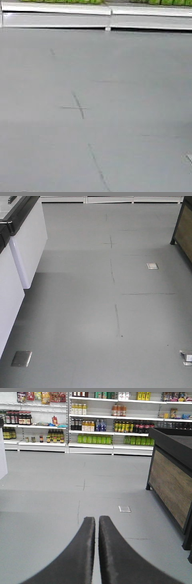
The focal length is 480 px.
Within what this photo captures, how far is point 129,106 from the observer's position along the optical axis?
8.796ft

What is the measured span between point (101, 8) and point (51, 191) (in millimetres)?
2530

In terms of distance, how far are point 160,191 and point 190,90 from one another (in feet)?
3.920

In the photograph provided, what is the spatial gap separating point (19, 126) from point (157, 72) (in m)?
1.259

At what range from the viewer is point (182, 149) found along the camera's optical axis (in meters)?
2.299

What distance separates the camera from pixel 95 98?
8.962 feet

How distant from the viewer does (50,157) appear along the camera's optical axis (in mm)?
2067

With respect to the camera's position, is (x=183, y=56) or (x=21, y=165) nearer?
(x=21, y=165)

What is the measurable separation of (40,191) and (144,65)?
173.0 cm

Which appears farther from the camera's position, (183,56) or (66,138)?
(183,56)

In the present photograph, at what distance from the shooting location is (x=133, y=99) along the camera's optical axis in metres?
2.779

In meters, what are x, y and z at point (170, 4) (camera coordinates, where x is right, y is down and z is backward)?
(0.630, -0.789, -4.412)

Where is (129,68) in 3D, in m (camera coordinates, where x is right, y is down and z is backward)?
(0.215, -0.181, -3.299)

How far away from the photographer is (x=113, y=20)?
4.108m

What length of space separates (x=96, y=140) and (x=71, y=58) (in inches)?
46.86

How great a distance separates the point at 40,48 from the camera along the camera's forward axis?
3.503 meters

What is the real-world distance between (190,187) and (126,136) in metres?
0.448

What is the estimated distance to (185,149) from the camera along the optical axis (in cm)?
230.2

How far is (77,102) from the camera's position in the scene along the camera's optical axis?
2.658 meters

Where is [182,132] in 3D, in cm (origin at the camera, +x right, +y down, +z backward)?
(40.9, 17.7, -246.0)
